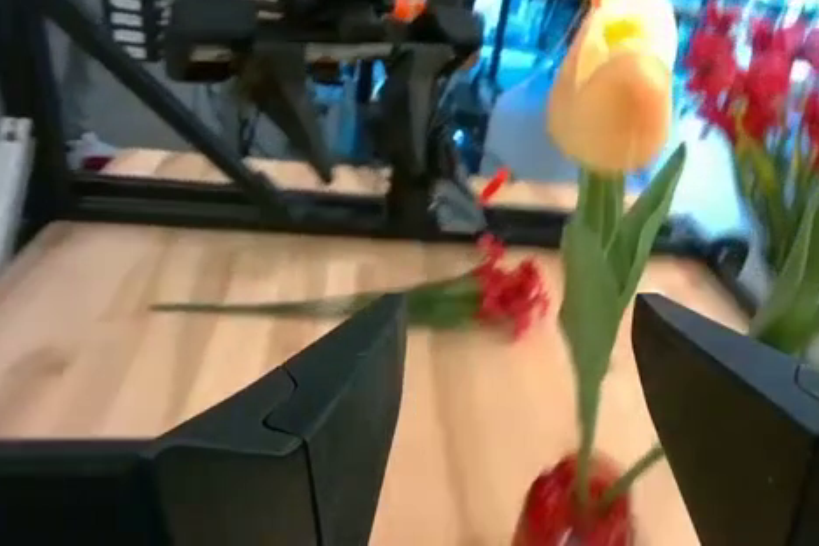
### How far to the side of the end effector does the red vase seen at (569, 508) lie? No need to be exact.
right by 1 inch

### The cream-yellow tulip seen at (616, 74): still ahead of the fingertips after they advance 1 inch in the direction they face?
yes

### How much up or down, in end-effector terms, separates the jaws' aim from the red vase seen at (569, 508)? No need to be exact.
down by 6 inches

### Check whether the cream-yellow tulip seen at (616, 74) lies right of the TCP.
yes

### Looking at this wrist-camera photo, should the end effector go up or down to be pointed right at the cream-yellow tulip seen at (616, 74)?
up

### In the direction the gripper is pointing, how far off is the red vase seen at (569, 508)? No need to be exact.
approximately 3 inches

